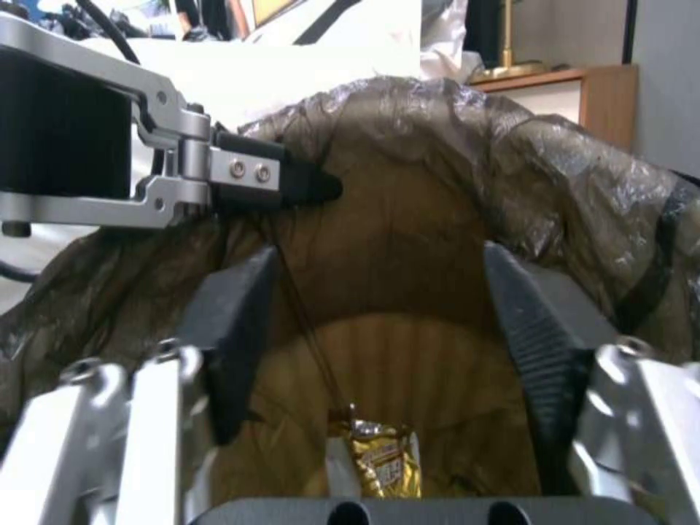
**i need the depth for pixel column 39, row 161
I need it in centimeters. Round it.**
Estimated at 11 cm.

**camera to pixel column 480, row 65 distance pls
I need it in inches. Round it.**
Close to 47 in.

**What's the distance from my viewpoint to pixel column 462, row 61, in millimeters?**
Pixel column 462, row 61 sits about 1080 mm away.

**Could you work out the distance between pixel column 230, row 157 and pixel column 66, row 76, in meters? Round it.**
Straight line: 0.05 m.

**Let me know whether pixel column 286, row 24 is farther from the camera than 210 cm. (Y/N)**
N

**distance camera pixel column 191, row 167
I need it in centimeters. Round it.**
Pixel column 191, row 167 sits about 12 cm away.

